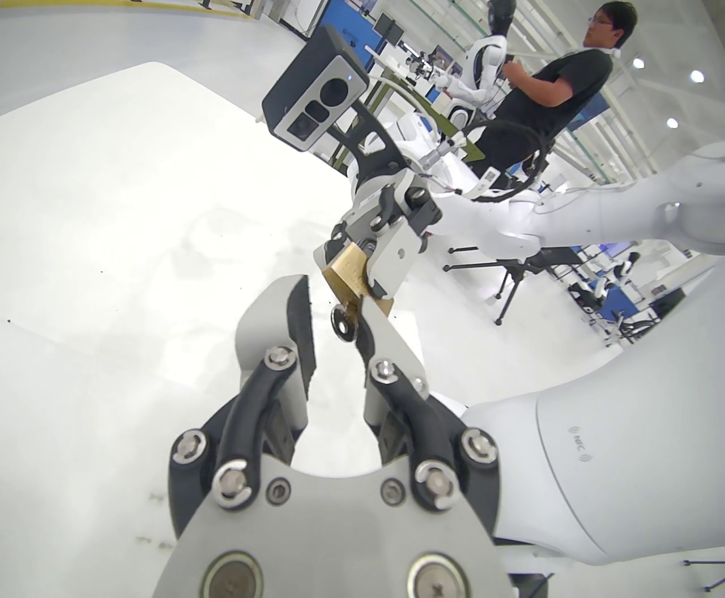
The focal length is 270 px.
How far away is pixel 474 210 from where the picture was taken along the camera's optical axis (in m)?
0.41

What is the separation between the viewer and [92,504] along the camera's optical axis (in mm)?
146

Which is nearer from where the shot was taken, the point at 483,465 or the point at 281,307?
the point at 483,465

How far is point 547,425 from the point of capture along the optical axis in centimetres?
32.5

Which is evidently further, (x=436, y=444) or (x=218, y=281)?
(x=218, y=281)

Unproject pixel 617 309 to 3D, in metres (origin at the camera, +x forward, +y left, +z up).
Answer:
(4.081, -4.402, -0.114)

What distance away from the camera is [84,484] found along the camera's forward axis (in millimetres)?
149

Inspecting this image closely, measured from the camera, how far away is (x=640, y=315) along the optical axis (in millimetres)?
3953

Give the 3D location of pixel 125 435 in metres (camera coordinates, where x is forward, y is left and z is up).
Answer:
(0.174, 0.147, -0.090)

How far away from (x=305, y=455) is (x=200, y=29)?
12.744 feet

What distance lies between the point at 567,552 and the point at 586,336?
200.23 inches

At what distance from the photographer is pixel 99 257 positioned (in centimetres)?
23.1

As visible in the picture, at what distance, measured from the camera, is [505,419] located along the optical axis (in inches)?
14.69

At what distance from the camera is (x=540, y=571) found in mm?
308

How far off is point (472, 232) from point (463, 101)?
83.29 inches

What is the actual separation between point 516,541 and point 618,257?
19.426 ft

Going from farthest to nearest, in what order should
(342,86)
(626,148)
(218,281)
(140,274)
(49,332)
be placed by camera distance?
(626,148) → (218,281) → (140,274) → (49,332) → (342,86)

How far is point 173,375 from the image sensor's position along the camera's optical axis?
0.21 metres

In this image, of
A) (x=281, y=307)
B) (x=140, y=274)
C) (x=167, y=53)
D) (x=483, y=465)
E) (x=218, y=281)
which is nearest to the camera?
(x=483, y=465)

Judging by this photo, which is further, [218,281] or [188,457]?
[218,281]

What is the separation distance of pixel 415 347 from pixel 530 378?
2.39 m

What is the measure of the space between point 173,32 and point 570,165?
5398 mm

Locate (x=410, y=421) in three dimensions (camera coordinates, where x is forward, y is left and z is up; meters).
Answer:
(0.073, -0.018, -0.032)
